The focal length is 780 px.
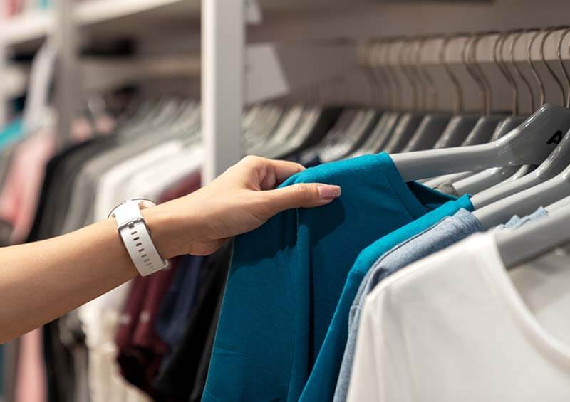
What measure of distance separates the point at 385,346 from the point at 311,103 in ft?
3.51

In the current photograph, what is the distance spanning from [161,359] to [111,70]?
1.21 meters

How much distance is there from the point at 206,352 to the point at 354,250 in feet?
1.21

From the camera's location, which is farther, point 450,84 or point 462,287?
point 450,84

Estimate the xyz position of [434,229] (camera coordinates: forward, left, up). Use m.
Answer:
(0.62, -0.12, -0.02)

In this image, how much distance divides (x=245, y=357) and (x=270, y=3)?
81 centimetres

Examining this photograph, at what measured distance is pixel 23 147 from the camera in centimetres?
202

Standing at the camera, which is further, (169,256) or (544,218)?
(169,256)

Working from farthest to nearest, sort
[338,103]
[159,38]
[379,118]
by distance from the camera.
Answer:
[159,38]
[338,103]
[379,118]

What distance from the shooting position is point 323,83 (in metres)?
1.42

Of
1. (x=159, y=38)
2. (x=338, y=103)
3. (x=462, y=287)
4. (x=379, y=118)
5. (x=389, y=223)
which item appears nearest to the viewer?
(x=462, y=287)

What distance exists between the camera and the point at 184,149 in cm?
150

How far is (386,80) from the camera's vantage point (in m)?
1.34

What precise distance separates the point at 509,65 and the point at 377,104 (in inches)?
11.3

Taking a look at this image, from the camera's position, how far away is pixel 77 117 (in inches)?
84.1

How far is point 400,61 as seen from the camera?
1.10 metres

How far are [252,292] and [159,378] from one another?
401 mm

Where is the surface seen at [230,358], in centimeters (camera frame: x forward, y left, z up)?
(72, 5, -15)

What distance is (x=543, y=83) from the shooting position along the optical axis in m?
1.05

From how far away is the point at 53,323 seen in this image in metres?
1.54

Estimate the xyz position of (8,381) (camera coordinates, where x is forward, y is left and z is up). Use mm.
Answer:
(1821, 644, -420)

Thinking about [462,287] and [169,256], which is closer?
[462,287]

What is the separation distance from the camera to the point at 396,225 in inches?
28.4
